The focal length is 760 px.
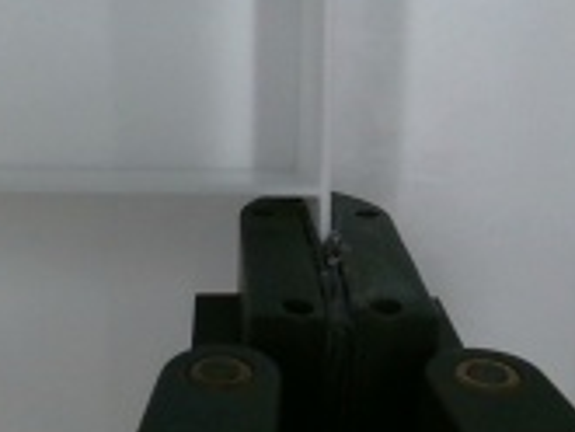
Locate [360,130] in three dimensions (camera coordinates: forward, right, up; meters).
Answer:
(0.182, 0.017, 0.020)

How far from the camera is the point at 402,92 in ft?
0.596

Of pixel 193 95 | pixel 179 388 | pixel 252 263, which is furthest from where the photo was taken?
pixel 193 95

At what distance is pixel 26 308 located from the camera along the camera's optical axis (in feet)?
0.610

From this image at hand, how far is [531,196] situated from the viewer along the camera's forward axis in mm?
185

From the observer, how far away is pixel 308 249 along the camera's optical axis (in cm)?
11.5

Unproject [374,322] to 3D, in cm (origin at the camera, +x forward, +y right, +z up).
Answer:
(8.6, 1.0, -1.2)

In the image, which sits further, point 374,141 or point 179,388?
point 374,141

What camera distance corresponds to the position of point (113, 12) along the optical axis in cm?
18.1

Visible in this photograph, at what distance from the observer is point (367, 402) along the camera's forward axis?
0.088 m

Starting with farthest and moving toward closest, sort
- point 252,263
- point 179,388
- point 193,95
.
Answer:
point 193,95 → point 252,263 → point 179,388

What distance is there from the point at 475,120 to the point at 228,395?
0.126 m

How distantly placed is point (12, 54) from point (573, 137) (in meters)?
0.137

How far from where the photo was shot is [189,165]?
18.3 cm

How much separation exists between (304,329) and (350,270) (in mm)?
15

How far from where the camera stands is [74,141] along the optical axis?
0.183 meters

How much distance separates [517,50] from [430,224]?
46 mm

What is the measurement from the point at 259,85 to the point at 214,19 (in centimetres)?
1.9

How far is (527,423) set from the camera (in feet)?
0.239

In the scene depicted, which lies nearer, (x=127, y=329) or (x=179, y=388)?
(x=179, y=388)

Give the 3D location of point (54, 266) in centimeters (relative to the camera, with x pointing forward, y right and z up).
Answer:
(18.5, -5.8, -1.3)

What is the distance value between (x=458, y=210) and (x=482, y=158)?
0.014 metres
